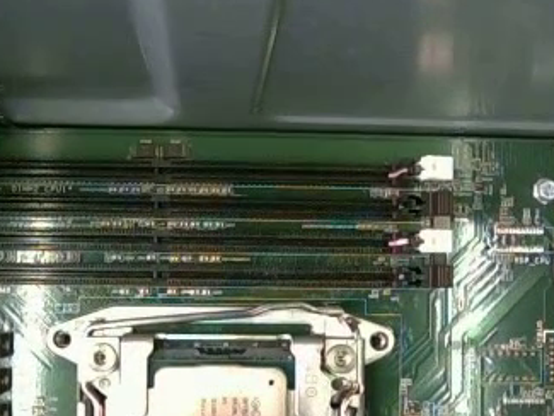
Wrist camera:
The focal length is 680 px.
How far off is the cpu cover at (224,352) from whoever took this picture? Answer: 0.195m.
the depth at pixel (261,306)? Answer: 0.196m.
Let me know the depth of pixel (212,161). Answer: 0.203m.
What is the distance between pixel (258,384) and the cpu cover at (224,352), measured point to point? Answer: 0.014m.
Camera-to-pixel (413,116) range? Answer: 0.201m.
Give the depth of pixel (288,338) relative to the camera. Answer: 0.194m.
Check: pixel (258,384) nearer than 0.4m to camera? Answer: Yes.
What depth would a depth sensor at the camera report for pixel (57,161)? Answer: 0.199m.
